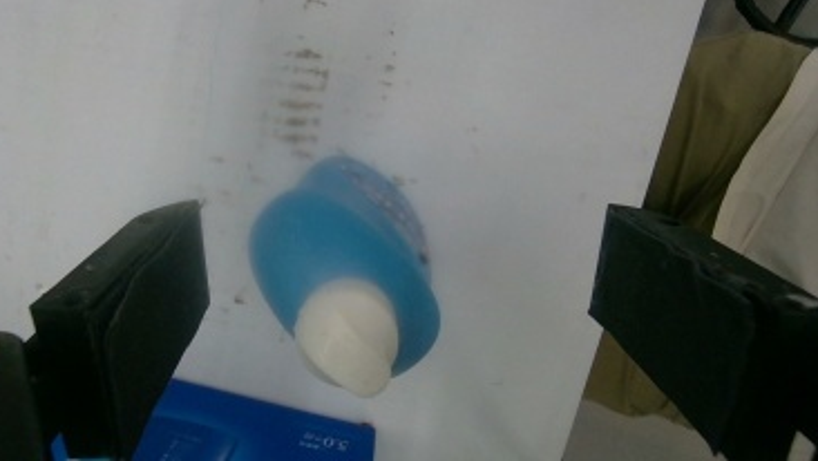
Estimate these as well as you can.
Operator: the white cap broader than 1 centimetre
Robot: Yes
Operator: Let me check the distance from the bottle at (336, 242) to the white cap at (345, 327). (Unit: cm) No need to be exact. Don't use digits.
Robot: Four centimetres
